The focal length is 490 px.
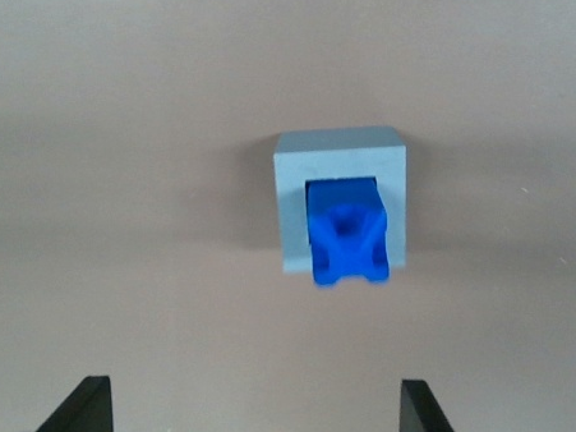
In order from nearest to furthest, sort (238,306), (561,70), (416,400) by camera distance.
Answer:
(416,400), (561,70), (238,306)

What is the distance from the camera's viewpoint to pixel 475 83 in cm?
38.7

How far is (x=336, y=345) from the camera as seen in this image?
1.566 feet

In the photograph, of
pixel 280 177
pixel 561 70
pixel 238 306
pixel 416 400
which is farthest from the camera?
pixel 238 306

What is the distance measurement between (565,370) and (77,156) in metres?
0.498

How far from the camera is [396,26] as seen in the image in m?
0.375

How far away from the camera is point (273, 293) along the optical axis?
1.512 feet

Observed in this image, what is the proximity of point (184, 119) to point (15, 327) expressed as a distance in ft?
0.904

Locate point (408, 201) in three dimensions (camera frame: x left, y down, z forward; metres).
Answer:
(-0.103, -0.013, 0.423)

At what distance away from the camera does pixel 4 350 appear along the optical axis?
1.632 feet

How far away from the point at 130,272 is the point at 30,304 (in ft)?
0.360

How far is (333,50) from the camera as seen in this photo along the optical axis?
1.258ft

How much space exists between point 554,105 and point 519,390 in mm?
281

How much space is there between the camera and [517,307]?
454mm

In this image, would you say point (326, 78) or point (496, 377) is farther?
point (496, 377)

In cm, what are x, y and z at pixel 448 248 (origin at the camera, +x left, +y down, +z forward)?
(-14.3, 2.9, 43.6)

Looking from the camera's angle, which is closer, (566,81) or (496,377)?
(566,81)

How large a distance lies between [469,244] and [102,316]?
350 mm

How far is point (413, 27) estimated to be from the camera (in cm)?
37.4

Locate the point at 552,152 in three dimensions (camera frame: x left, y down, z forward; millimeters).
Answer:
(-220, -53, 402)

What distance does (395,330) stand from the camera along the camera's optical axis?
46.8 centimetres

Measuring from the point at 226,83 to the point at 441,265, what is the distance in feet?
0.804
